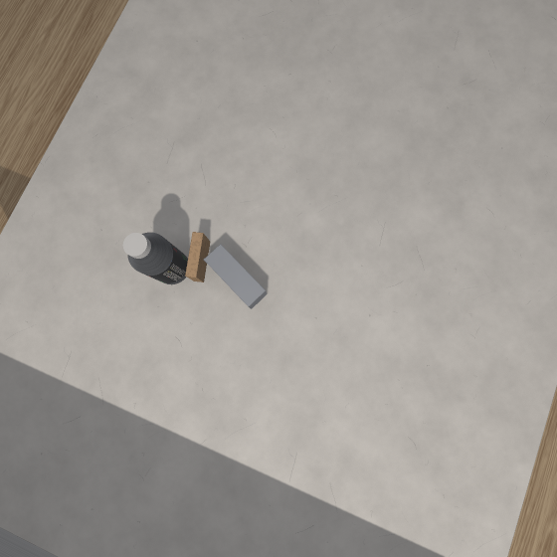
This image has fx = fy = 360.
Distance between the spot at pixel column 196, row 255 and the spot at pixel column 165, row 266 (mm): 59
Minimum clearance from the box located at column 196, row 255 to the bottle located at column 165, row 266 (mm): 10
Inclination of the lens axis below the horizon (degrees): 80
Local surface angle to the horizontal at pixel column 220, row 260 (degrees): 0
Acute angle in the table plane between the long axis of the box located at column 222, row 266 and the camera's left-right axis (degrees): 46
